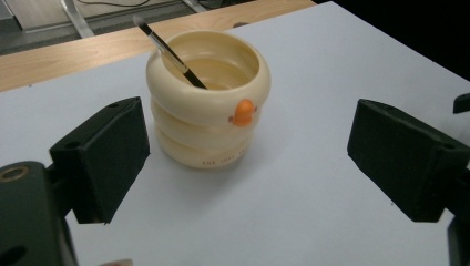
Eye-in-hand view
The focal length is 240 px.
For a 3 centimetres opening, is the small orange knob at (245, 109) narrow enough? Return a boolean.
True

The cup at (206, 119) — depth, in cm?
17.1 centimetres

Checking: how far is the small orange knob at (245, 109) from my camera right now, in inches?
6.8 inches

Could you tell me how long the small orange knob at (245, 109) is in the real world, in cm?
2.0 centimetres

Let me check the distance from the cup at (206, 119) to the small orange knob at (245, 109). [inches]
1.1 inches

